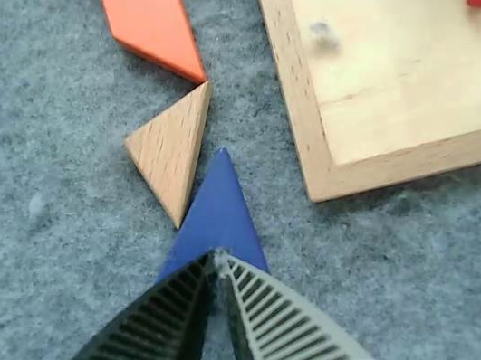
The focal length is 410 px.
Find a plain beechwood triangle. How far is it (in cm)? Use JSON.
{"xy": [168, 151], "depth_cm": 13.1}
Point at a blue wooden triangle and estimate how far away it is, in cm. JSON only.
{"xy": [217, 215], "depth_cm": 12.7}
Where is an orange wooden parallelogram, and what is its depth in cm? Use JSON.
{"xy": [151, 24], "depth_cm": 13.4}
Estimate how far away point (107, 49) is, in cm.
14.6
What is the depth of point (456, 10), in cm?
12.9
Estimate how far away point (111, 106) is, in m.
0.144
